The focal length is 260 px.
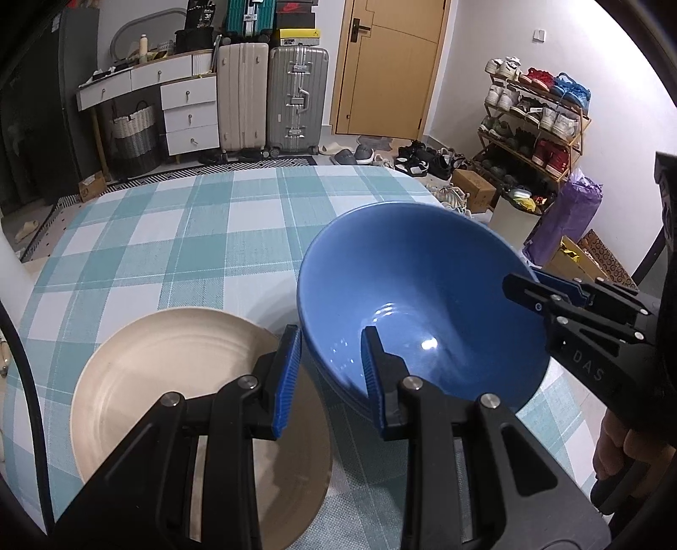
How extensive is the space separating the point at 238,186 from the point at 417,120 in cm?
283.0

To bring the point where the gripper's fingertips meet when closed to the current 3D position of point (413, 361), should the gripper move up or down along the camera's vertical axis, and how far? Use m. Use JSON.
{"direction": "down", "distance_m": 0.041}

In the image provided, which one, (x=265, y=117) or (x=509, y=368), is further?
(x=265, y=117)

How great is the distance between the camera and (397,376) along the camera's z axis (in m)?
0.081

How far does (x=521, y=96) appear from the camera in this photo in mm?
1224

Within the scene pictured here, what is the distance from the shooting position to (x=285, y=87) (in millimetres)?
1488

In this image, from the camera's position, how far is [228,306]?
265 millimetres

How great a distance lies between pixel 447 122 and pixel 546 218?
1712mm

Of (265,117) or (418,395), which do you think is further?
(265,117)

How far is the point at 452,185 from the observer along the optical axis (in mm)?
1643

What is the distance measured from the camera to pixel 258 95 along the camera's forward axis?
4.788ft

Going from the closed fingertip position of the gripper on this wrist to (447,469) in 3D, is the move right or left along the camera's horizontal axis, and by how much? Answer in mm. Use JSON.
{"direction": "right", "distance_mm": 27}

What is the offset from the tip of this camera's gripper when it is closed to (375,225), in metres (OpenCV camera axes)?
(0.036, -0.068, 0.075)

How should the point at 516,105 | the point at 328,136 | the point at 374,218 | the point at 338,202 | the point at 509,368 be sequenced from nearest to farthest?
the point at 509,368 → the point at 374,218 → the point at 338,202 → the point at 516,105 → the point at 328,136

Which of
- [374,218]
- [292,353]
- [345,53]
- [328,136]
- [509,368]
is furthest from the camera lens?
[328,136]

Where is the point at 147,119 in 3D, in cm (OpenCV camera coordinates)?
(-138.2, -110.7, 134.5)

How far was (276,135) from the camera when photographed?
174.6cm

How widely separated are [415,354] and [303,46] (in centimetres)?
198.4

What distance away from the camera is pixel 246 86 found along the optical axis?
1383 mm

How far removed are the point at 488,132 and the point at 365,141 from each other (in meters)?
1.250

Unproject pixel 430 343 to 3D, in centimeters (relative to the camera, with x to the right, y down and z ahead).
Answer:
(8.3, 6.5, 19.9)

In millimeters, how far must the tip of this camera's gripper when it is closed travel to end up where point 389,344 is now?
85

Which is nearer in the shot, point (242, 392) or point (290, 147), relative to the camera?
point (242, 392)

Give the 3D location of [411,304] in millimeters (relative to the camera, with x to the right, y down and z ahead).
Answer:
(69, 33, 214)

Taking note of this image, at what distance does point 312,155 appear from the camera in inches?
75.70

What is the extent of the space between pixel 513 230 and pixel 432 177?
35.59 inches

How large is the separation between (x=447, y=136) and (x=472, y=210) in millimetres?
1347
